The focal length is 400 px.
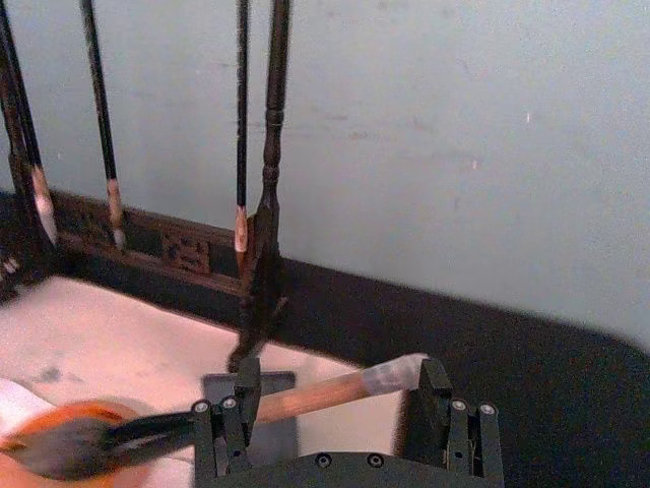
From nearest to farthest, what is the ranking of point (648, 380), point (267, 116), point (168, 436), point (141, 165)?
point (168, 436), point (267, 116), point (648, 380), point (141, 165)

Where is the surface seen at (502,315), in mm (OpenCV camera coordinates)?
(197, 78, 437)

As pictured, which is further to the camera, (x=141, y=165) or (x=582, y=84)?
(x=141, y=165)

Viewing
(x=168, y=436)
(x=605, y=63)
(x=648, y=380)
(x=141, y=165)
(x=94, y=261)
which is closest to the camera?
(x=168, y=436)

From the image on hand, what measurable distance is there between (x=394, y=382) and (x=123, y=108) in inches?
19.07

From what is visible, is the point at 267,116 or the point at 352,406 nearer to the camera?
the point at 267,116

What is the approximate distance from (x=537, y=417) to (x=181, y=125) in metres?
0.48

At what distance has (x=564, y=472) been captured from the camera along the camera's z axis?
0.28 metres

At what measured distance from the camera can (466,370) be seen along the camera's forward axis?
1.177ft

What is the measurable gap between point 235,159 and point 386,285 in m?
0.23

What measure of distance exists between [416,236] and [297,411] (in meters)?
0.29

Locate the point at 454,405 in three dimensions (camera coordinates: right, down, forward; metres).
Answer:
(0.046, 0.056, 0.139)

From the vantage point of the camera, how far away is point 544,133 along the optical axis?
371 millimetres

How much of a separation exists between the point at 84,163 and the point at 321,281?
1.236 ft

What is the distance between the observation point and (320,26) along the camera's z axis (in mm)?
391

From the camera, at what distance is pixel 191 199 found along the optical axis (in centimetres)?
52.6

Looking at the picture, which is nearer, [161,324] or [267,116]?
[267,116]

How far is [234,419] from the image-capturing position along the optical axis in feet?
0.43

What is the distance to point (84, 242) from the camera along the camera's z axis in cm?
38.0

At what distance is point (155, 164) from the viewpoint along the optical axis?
0.52 meters

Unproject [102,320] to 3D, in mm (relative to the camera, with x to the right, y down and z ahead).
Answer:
(-209, 72, 375)

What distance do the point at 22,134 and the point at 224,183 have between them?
0.689 ft

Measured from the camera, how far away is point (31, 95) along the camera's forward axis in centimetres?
53.5
